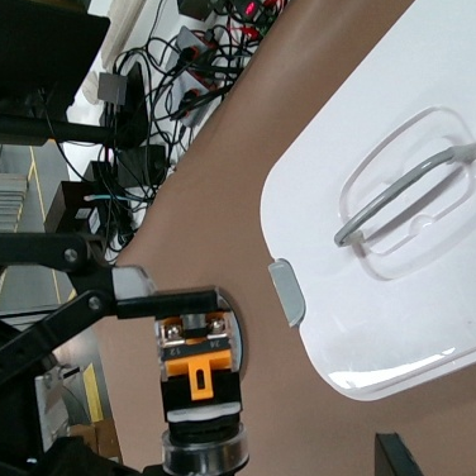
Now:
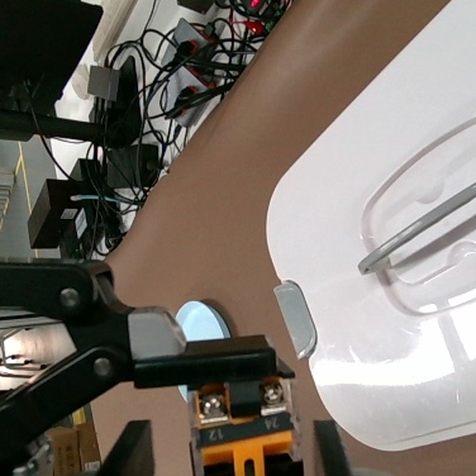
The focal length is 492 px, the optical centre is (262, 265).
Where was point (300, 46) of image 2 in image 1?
[291, 49]
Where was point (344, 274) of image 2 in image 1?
[327, 249]
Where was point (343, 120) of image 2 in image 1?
[322, 116]
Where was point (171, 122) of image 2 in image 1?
[176, 123]
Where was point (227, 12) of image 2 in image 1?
[224, 18]
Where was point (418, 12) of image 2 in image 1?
[393, 15]
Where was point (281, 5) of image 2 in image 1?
[274, 12]
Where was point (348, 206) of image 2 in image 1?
[328, 190]
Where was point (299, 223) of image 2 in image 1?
[287, 207]
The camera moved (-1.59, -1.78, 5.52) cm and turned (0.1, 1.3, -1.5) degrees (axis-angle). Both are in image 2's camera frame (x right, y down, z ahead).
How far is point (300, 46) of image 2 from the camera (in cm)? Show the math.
Same point in image 1: (291, 49)
Lens distortion: small
Corrected for the turn = (291, 49) rotated by (-0.1, -1.3, 1.5) degrees = (285, 51)
Disparity in x = 285 - 300 = -15 px
Pixels from centre = 285 - 262 = 23 px
Depth = (focal length · move right - pixels from centre · move ahead) / disparity = (492 · (-1.59) - 23 · 5.52) / (-15) = (-782.28 - 126.96) / (-15) = -909.24 / (-15) = 60.6 cm
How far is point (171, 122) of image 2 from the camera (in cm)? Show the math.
Same point in image 1: (176, 123)
Lens distortion: small
Corrected for the turn = (176, 123) rotated by (-0.1, -1.3, 1.5) degrees = (168, 121)
Disparity in x = 168 - 171 = -3 px, too small to triangulate
Estimated depth ≈ 88.7 cm
